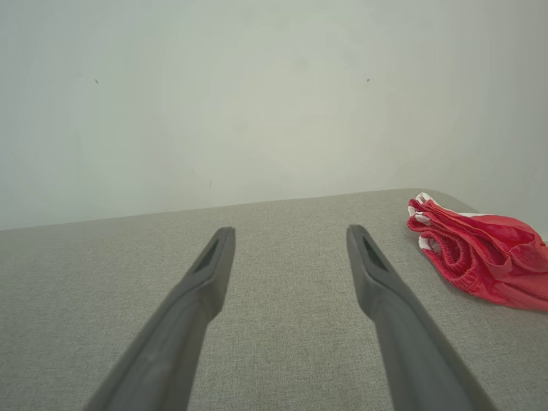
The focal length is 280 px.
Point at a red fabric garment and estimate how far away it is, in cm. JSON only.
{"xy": [489, 254], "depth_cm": 26.0}
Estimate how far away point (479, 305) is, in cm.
26.1
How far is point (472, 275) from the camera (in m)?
0.26
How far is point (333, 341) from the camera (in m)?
0.23
